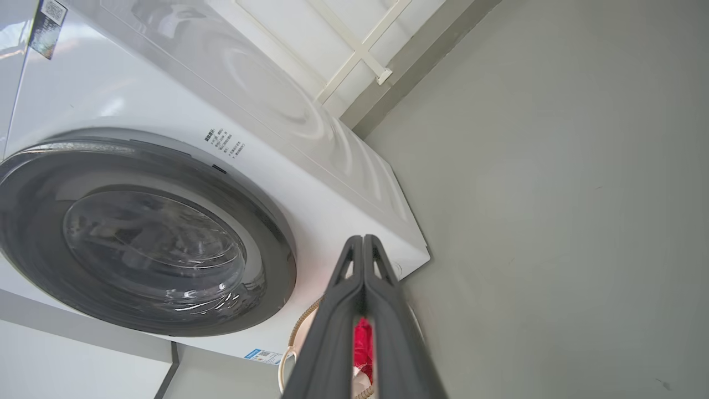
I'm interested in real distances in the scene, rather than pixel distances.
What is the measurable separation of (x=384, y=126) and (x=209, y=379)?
54.72 inches

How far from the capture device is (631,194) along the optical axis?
1.338ft

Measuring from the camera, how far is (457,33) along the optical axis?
1.02 m

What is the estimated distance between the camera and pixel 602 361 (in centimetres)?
34.0

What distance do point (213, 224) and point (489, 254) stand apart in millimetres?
531

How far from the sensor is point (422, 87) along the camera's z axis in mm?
1103

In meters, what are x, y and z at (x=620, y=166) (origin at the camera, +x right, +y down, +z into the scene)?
(0.444, -0.090, 0.438)

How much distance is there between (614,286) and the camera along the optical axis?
0.37 metres

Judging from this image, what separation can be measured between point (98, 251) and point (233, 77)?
408mm

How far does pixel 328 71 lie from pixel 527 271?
118.0cm

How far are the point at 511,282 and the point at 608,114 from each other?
367mm

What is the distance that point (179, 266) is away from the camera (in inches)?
22.98

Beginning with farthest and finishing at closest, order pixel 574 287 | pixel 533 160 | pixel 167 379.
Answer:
pixel 167 379 > pixel 533 160 > pixel 574 287

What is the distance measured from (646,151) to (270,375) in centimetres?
109.0

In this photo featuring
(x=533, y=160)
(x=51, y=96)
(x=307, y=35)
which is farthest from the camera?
(x=307, y=35)

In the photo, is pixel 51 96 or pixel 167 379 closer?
pixel 51 96

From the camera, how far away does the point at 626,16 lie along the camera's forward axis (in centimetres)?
55.2

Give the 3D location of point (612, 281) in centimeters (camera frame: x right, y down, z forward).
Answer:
(36.9, 8.8, 37.6)

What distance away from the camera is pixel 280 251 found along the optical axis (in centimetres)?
48.0

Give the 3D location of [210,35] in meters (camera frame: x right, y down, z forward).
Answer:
(-0.273, -0.353, 0.509)

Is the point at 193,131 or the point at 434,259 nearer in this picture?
the point at 193,131

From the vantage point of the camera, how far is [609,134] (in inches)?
18.75
